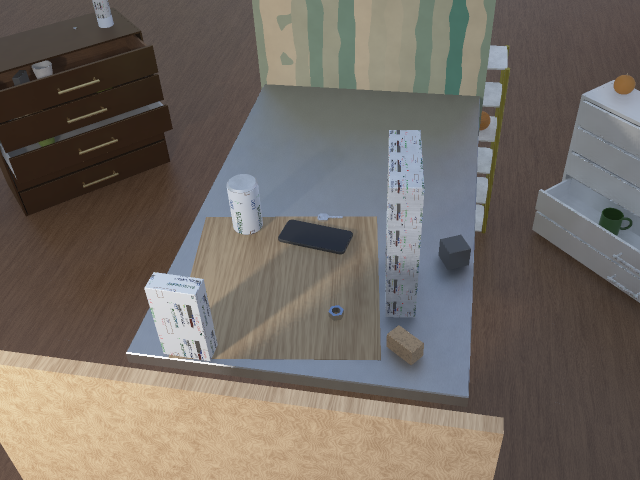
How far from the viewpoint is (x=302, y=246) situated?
1.465 meters

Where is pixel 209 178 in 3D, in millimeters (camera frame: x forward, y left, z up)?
(3052, 491, 273)

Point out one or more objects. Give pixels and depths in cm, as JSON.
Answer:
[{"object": "box", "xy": [182, 315], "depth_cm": 117.2}]

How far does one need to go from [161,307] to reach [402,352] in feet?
1.401

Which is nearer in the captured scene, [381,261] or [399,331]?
[399,331]

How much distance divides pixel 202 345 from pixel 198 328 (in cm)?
4.5

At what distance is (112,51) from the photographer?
9.511ft

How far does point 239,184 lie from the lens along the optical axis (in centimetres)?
144.0

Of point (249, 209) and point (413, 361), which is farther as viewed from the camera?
point (249, 209)

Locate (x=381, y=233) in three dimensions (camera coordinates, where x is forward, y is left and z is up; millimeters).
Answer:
(1490, -133, 14)

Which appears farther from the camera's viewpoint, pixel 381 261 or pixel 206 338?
pixel 381 261

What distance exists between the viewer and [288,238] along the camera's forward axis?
147.7 centimetres

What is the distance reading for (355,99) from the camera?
193.0cm

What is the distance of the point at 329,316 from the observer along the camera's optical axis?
130.9 centimetres

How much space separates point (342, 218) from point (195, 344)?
1.561 ft

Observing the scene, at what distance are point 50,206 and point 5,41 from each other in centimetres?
68.3

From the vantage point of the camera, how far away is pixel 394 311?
4.243ft

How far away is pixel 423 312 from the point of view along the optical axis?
4.300 ft
